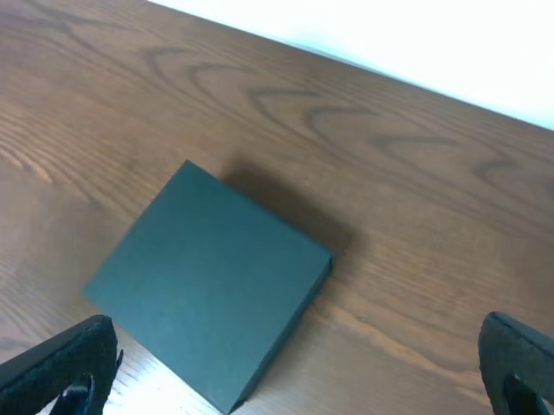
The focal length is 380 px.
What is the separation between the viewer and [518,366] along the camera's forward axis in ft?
0.245

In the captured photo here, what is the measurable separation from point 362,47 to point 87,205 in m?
0.451

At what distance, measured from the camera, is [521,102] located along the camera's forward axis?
480 millimetres

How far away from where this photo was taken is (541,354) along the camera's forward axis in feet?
0.228

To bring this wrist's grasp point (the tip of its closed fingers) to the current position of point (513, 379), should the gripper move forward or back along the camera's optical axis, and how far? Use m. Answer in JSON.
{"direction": "back", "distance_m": 0.018}

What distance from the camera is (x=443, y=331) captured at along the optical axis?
1.352 ft

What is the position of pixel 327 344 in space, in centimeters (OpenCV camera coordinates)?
(5.8, 15.6, 42.6)

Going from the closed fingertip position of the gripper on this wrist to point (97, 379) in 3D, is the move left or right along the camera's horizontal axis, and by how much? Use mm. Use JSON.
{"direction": "left", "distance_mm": 46}

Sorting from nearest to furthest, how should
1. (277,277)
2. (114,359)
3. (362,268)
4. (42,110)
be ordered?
(114,359)
(277,277)
(362,268)
(42,110)

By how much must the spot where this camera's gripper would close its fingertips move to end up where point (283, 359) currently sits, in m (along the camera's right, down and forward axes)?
(0.004, 0.139, 0.333)

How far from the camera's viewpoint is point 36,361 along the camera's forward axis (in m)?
0.072

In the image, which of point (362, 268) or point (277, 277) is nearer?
point (277, 277)

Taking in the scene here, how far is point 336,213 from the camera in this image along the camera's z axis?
477mm

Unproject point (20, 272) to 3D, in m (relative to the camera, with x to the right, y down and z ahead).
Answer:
(-0.344, 0.088, 0.513)

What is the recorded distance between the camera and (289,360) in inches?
16.77

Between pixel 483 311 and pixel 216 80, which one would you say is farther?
pixel 216 80

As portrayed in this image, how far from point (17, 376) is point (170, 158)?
19.52 inches

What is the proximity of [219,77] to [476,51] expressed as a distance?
35.9cm

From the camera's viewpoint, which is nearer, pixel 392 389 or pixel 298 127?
pixel 392 389

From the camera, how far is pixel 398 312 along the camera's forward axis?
42.6 cm

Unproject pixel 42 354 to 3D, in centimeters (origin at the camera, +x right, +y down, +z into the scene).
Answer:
(-4.6, 2.9, 7.4)

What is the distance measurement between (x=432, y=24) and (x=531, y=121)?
0.642 feet

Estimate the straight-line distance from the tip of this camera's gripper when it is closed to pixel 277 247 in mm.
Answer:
291

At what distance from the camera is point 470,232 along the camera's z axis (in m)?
0.445

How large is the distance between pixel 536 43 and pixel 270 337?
17.17 inches

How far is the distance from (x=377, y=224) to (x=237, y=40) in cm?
37.2

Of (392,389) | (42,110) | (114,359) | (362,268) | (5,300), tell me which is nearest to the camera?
(114,359)
